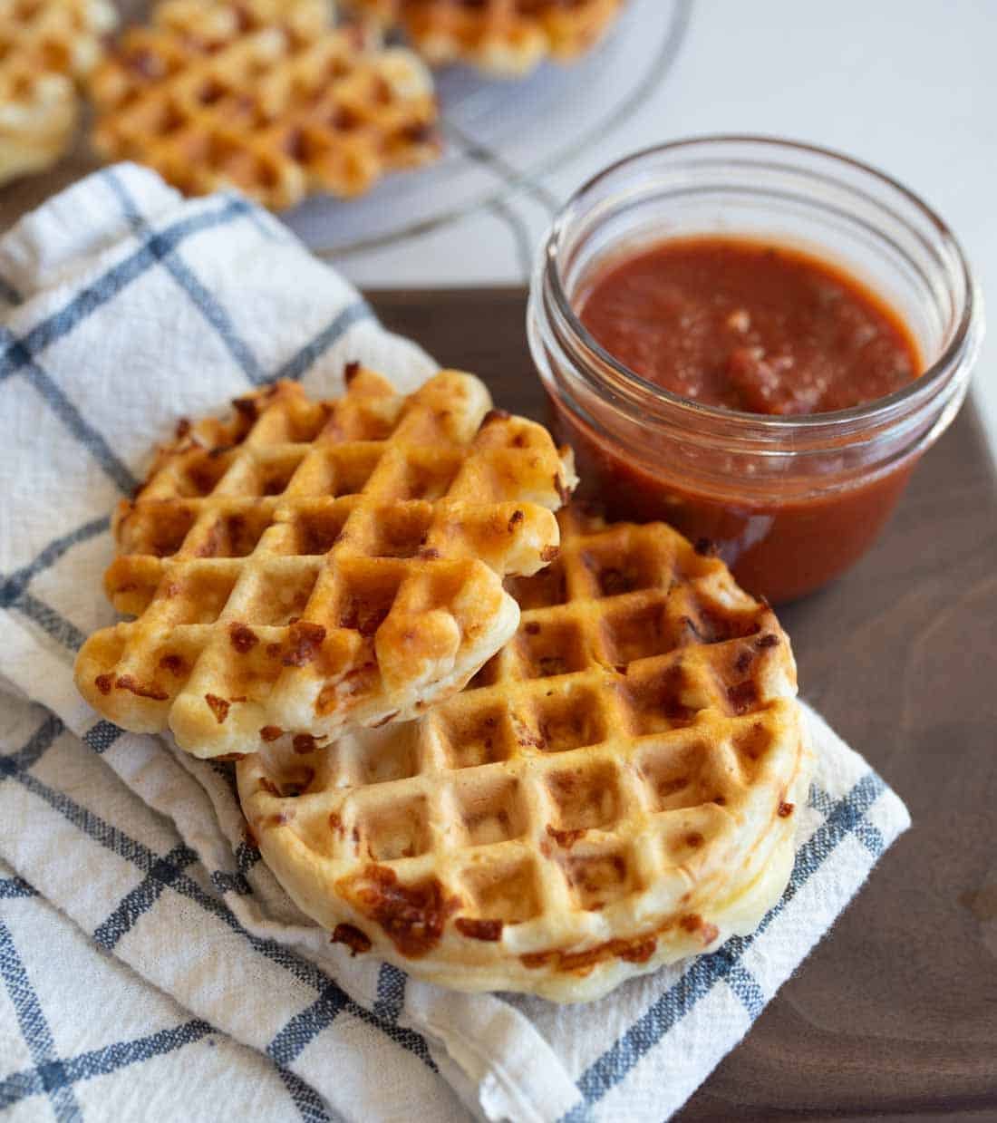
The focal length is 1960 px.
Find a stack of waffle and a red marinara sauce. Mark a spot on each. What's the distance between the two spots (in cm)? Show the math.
Stack of waffle: at (459, 689), depth ≈ 31.4 cm
Red marinara sauce: at (747, 369), depth ≈ 36.5 cm
Gap in the image plane ≈ 7.7 cm
Depth gap = 36.5 - 31.4 = 5.1 cm
Distance = sqrt(gap in the image plane^2 + depth gap^2) = sqrt(7.7^2 + 5.1^2) = 9.2 cm
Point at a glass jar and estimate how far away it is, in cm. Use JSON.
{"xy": [727, 452], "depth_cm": 35.0}
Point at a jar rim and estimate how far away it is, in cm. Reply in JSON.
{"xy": [742, 416], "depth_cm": 34.0}
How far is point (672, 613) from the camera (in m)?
0.336
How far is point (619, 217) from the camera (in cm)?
40.1
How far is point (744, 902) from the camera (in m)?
0.309
